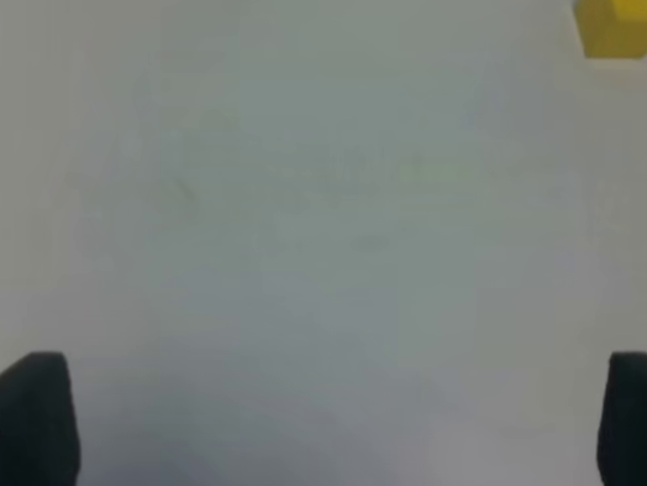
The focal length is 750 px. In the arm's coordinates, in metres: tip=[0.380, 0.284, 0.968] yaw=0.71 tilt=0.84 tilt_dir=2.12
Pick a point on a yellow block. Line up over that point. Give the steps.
Yellow block: pixel (624, 12)
Spot straight below the gripper: (241, 476)
Error right in the image ≈ 0.217 m
Error up in the image ≈ 0.258 m
Image right, in the arm's axes = (cos(yaw), sin(yaw)) = (cos(0.71), sin(0.71)) = (0.758, 0.652)
Image up, in the arm's axes = (-sin(yaw), cos(yaw)) = (-0.652, 0.758)
Move = error right * image right + error up * image up = 0.217 * (0.758, 0.652) + 0.258 * (-0.652, 0.758) = (-0.004, 0.337) m
Goal = tip + move = (0.380, 0.284) + (-0.004, 0.337) = (0.376, 0.621) m
Distance to move = sqrt((-0.004)^2 + 0.337^2) = 0.337 m
Already lined up (within 0.02 m)? 0.337 >= 0.02, so no
